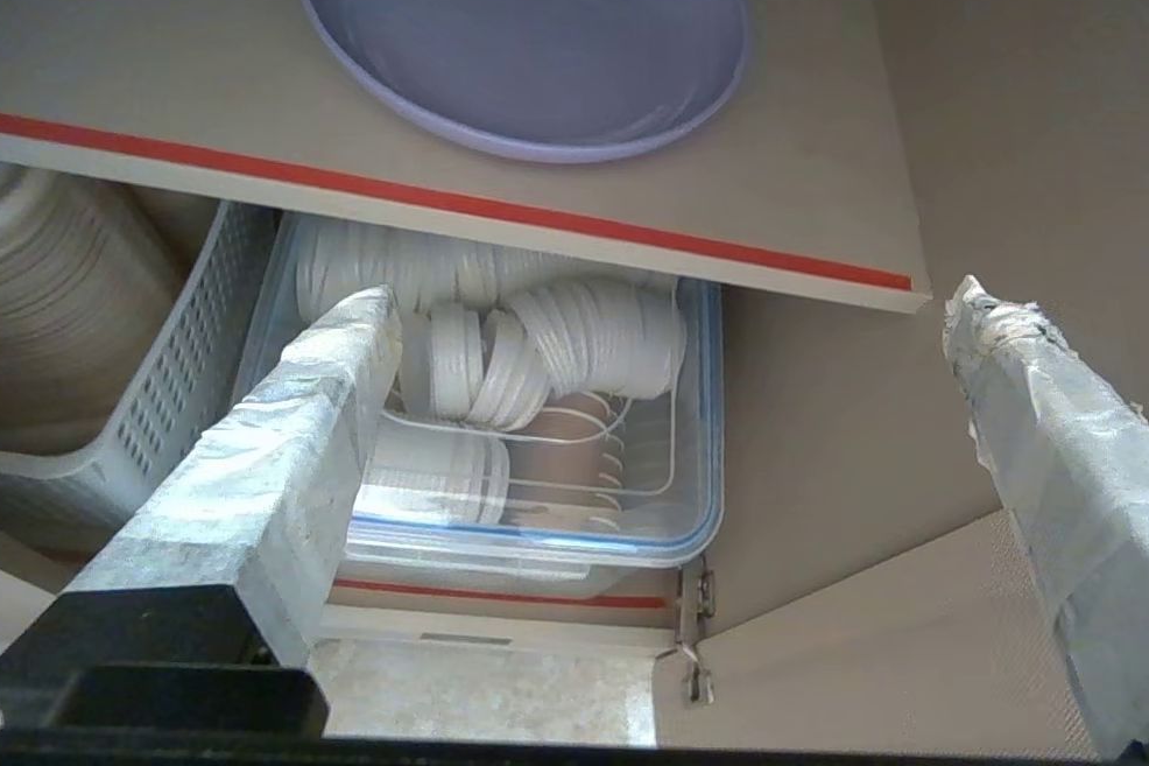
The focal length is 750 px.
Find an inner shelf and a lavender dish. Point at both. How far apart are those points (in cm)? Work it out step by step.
Inner shelf: pixel (805, 219), depth: about 33.9 cm
Lavender dish: pixel (523, 39), depth: about 34.5 cm
Gap across the image: about 15.4 cm
Depth gap = 34.5 - 33.9 = 0.6 cm
Distance = sqrt(gap across the image^2 + depth gap^2) = sqrt(15.4^2 + 0.6^2) = 15.4 cm
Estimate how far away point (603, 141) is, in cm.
31.7
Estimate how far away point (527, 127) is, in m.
0.312
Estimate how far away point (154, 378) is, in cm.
47.6
